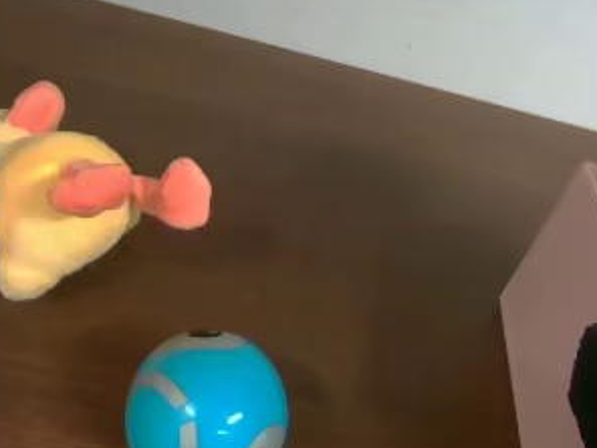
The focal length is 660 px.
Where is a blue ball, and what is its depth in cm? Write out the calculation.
Pixel: (206, 398)
Edge pixels: (126, 411), (287, 411)
Size in the image = 287 - 126 = 161 px
Actual size ≈ 5.6 cm
Distance = focal length × actual size / size in the image = 660 × 5.6 / 161 = 23.0 cm
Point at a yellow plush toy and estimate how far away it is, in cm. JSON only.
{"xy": [49, 192], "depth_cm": 25.5}
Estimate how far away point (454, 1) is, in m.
0.59
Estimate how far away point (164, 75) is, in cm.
51.1
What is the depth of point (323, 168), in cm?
46.0
